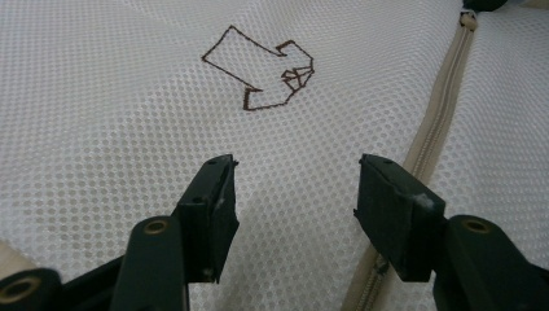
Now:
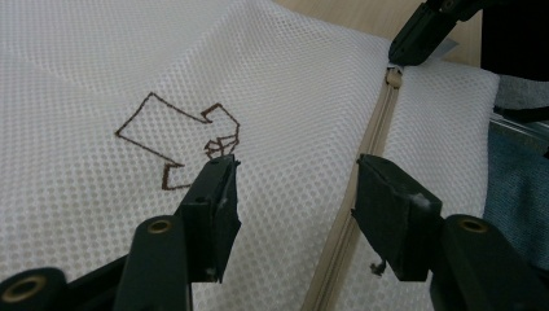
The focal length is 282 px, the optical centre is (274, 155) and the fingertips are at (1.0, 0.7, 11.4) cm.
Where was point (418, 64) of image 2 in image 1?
[494, 9]
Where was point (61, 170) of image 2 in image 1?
[157, 85]
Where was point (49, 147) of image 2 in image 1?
[145, 66]
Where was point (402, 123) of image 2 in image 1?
[478, 62]
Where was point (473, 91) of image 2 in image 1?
out of view
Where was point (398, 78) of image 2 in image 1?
[474, 20]
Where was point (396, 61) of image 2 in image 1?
[471, 5]
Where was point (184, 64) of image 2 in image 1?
[259, 2]
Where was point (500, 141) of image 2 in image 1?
out of view
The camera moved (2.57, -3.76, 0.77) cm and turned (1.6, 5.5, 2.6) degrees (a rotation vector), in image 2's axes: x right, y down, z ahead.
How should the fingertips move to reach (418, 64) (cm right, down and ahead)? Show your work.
Match in image 1: (494, 9)
Lens distortion: small
Without the rotation = (494, 9) rotated by (-1.6, -5.5, -2.6) degrees = (445, 19)
Parallax in y = 19 - 64 = -45 px
Pixels from centre = 19 - 155 = -136 px
Depth = (focal length * move down - pixels from centre * move ahead) / parallax = (282 * (-3.76) - (-136) * 0.77) / (-45) = (-1060.32 - (-104.72)) / (-45) = -955.6 / (-45) = 21.2 cm
Right of the camera: about 11.0 cm
Down from the camera: about -6.9 cm
Offset = (right, down, depth) - fingertips = (11.0, -6.9, 21.2) - (1.0, 0.7, 11.4) = (10.0, -7.6, 9.8) cm
If I closed now, would that point be between the fingertips? no
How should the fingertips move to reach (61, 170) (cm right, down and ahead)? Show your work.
Match in image 1: (157, 85)
Lens distortion: small
Without the rotation = (157, 85) rotated by (-1.6, -5.5, -2.6) degrees = (122, 96)
Parallax in y = 96 - 170 = -74 px
Pixels from centre = 96 - 155 = -59 px
Depth = (focal length * move down - pixels from centre * move ahead) / parallax = (282 * (-3.76) - (-59) * 0.77) / (-74) = (-1060.32 - (-45.43)) / (-74) = -1014.89 / (-74) = 13.7 cm
Right of the camera = (x - centre x) * depth / focal length = (61 - 274) * 13.7 / 282 = -10.3 cm
Down from the camera = (y - centre y) * depth / focal length = (170 - 155) * 13.7 / 282 = 0.7 cm
Offset = (right, down, depth) - fingertips = (-10.3, 0.7, 13.7) - (1.0, 0.7, 11.4) = (-11.3, 0.0, 2.3) cm
If I closed now, would that point be between the fingertips? no
